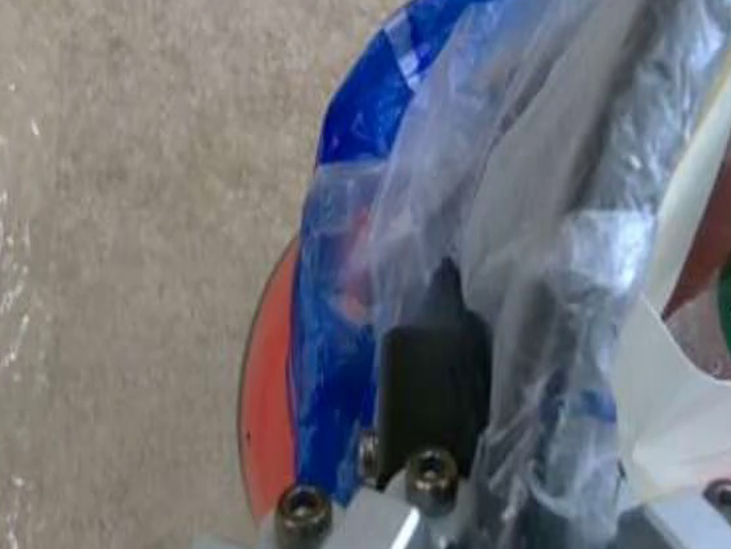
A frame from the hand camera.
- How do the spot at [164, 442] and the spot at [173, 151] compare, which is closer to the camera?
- the spot at [164, 442]
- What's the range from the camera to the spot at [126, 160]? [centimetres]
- about 48.8 cm
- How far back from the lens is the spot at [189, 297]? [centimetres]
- about 47.2 cm
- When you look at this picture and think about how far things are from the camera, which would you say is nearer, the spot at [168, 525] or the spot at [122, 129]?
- the spot at [168, 525]
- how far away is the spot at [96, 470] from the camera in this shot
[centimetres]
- about 41.4 cm
